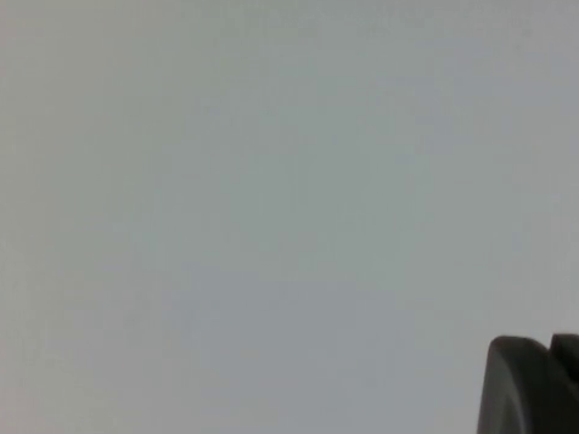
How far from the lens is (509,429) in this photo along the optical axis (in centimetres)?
9.9

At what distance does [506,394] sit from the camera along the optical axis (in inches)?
3.98

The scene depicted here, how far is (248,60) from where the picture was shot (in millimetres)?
434

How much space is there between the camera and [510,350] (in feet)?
0.349

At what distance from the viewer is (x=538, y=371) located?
9.8 centimetres
